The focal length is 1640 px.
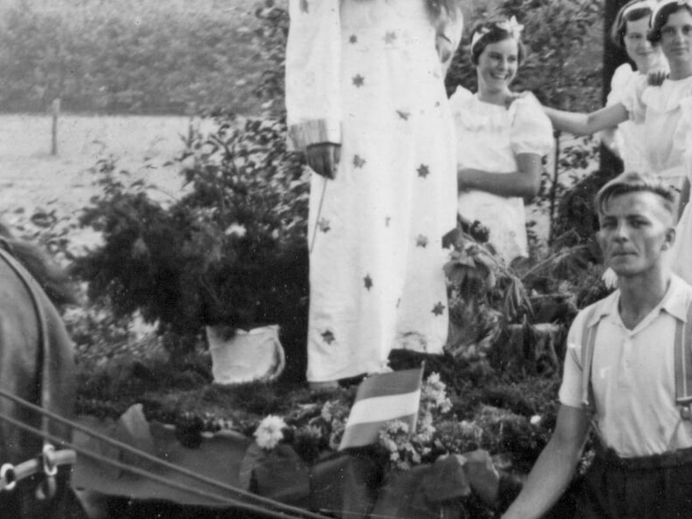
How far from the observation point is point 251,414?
171 inches

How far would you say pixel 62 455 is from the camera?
13.2ft

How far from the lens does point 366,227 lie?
15.7 feet

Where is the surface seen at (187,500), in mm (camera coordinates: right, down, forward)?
(-376, 574, 3982)

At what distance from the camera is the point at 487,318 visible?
4838 millimetres

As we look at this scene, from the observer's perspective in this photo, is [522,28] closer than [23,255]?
No

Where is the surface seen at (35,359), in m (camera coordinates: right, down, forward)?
(-0.80, 0.26, 4.33)

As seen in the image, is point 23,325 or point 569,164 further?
point 569,164

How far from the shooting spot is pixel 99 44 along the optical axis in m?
7.61

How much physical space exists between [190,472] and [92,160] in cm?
388

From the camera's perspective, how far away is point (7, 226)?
4.72m

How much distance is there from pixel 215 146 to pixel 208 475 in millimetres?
3595

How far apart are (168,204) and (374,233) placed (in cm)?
60

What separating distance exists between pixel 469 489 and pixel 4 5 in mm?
4230

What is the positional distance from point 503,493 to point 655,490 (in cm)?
51

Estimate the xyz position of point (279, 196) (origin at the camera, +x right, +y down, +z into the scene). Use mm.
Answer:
(-239, -228, 5997)

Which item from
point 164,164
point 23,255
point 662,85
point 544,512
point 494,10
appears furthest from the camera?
point 494,10

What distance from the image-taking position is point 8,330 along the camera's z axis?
4.26 meters

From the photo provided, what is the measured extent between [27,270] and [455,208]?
4.59 ft

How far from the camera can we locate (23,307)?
4.33 meters

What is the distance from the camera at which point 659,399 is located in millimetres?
3577

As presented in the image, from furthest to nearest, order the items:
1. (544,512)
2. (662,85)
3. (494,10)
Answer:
(494,10) > (662,85) > (544,512)

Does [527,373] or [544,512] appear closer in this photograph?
[544,512]
